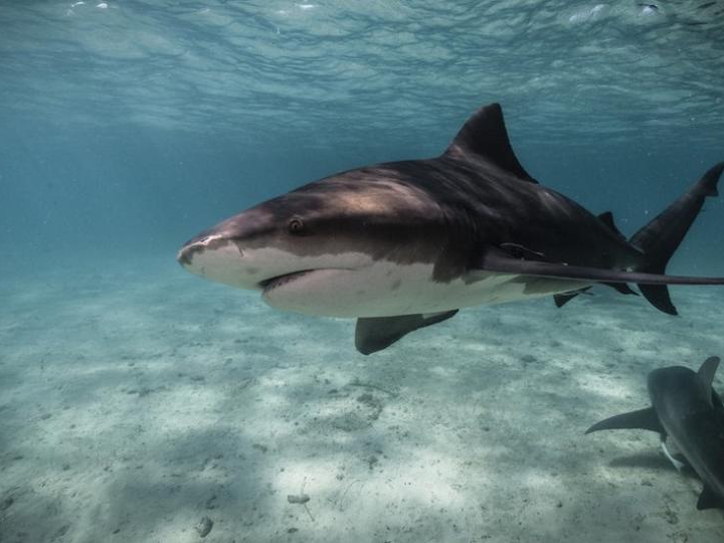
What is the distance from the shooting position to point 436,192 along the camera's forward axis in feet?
8.78

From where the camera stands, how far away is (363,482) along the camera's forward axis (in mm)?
5237

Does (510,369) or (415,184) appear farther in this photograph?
(510,369)

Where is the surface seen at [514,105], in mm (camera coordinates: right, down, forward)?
(9113, -9920, 25810)

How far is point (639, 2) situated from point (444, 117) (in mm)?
17941

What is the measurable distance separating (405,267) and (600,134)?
3820 centimetres

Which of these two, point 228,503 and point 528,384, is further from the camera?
point 528,384

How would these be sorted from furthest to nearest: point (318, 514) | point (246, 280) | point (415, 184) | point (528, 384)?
point (528, 384)
point (318, 514)
point (415, 184)
point (246, 280)

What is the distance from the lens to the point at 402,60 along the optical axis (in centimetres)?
1971

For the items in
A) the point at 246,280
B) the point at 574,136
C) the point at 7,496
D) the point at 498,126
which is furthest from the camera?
the point at 574,136

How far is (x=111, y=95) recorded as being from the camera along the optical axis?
2967 cm

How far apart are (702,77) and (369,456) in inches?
873

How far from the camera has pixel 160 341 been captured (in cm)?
1259

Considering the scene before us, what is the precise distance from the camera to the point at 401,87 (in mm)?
24146

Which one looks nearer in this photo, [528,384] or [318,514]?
[318,514]

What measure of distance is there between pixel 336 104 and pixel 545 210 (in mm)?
27571

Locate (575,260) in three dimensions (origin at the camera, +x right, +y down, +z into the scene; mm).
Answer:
(1750, -87, 3498)

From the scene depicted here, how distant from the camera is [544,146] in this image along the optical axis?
136 feet

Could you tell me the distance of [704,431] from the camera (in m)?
4.32

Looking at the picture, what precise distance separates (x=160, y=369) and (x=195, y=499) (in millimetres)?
5421

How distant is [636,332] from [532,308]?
3.64 metres

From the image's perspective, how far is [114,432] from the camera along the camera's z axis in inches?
281

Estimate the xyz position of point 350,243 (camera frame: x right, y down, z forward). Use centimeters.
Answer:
(-5, -12, 200)
